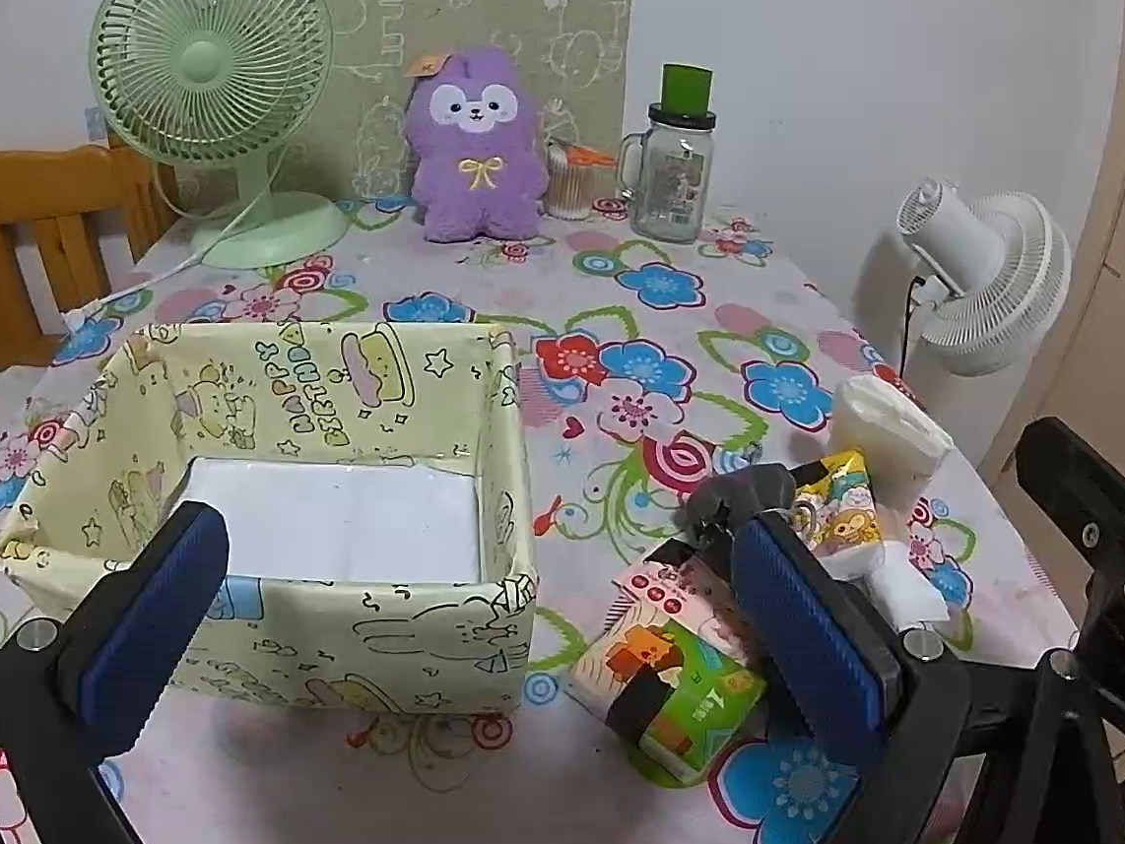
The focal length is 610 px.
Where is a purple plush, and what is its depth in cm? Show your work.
Pixel: (472, 114)
Opposite edges: (417, 152), (535, 139)
Apparent span = sqrt((535 - 417)**2 + (152 - 139)**2) = 119 px
True span ~ 12.5 cm
Depth = focal length * true span / apparent span = 610 * 12.5 / 119 = 64.1 cm
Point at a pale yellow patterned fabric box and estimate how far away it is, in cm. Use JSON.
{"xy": [379, 394], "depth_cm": 30.4}
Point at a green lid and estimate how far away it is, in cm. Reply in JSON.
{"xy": [686, 88], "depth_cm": 55.4}
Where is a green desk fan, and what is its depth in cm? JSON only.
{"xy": [215, 30], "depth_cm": 41.4}
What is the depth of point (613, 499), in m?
0.33
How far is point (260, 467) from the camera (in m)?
0.33
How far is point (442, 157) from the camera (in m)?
0.60
